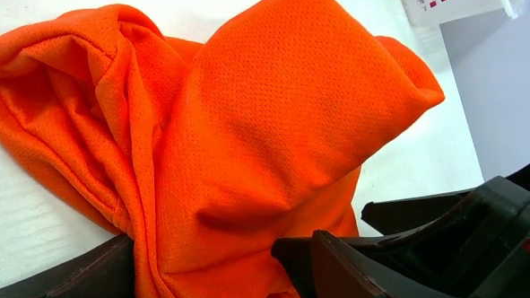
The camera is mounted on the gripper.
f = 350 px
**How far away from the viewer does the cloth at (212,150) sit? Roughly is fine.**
13cm.

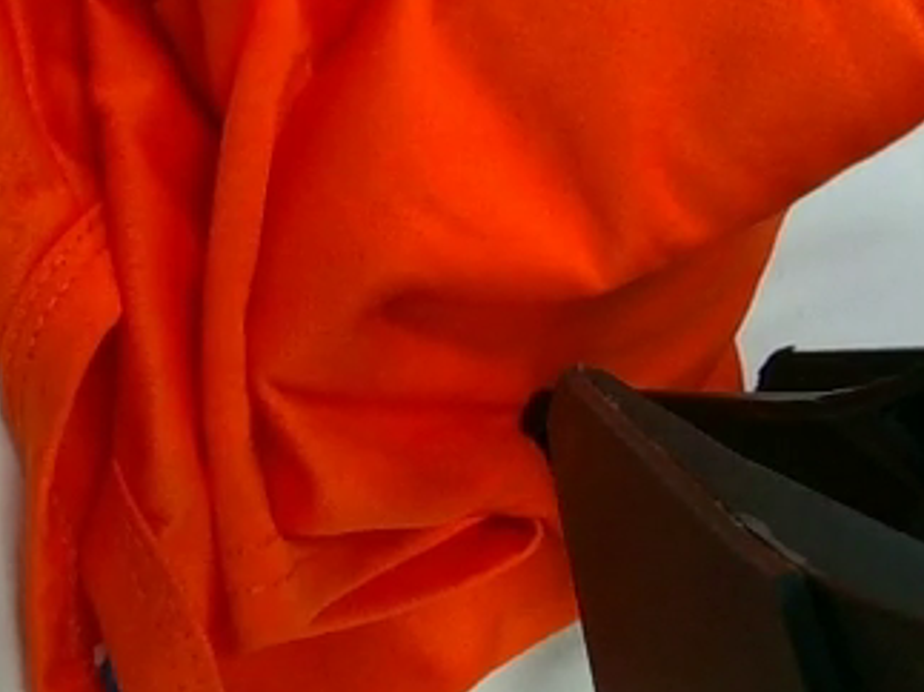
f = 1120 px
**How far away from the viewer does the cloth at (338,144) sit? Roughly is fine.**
17cm.

